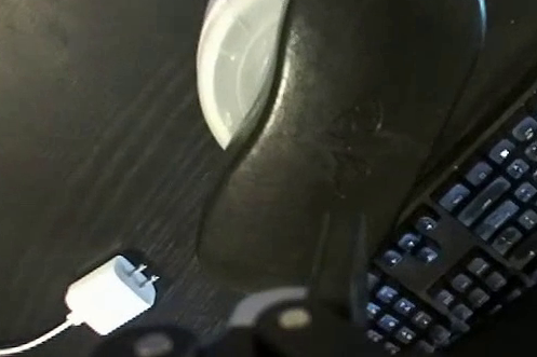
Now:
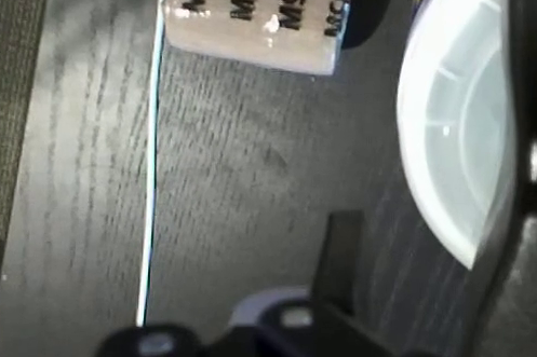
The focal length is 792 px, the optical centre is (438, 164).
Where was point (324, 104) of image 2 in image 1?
[115, 0]
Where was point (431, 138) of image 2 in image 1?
[221, 60]
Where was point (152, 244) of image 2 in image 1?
out of view
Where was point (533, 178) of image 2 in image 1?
[276, 100]
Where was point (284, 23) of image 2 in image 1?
out of view
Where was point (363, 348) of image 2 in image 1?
on the gripper
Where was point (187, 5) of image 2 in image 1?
out of view
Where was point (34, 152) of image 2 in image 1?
out of view
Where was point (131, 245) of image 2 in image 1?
out of view
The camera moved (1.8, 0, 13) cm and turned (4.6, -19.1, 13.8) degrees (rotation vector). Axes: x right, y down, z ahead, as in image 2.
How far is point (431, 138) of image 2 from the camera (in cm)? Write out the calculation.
Match in image 1: (221, 60)
Lens distortion: small
Without the rotation = (221, 60) rotated by (-4.6, 19.1, -13.8) degrees = (478, 148)
Disparity in x = 478 - 431 = 47 px
Pixels from centre = 478 - 438 = 40 px
Depth = (focal length * move right - pixels from centre * move ahead) / disparity = (792 * 1.8 - 40 * 13) / 47 = (1425.6 - 520) / 47 = 905.6 / 47 = 19.3 cm
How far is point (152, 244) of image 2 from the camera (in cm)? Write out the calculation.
Match in image 1: out of view, so can't triangulate
Estimated depth ~ 45.3 cm
